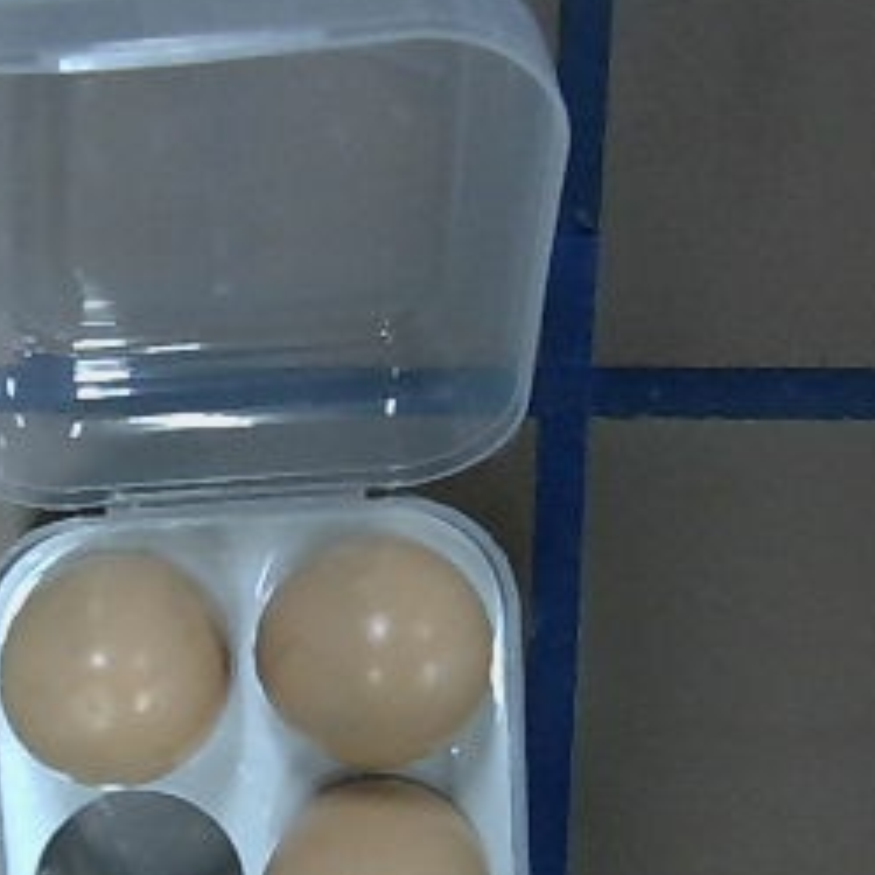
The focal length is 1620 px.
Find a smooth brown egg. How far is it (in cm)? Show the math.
Position in the image: (379, 631)
Edges: (297, 731), (458, 570)
Apparent size = sqrt((458 - 297)^2 + (731 - 570)^2) = 228 px
Actual size: about 3.9 cm
Depth = focal length * actual size / apparent size = 1620 * 3.9 / 228 = 27.7 cm
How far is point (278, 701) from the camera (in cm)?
28.5
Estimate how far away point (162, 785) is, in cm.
30.8
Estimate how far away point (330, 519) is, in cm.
29.4
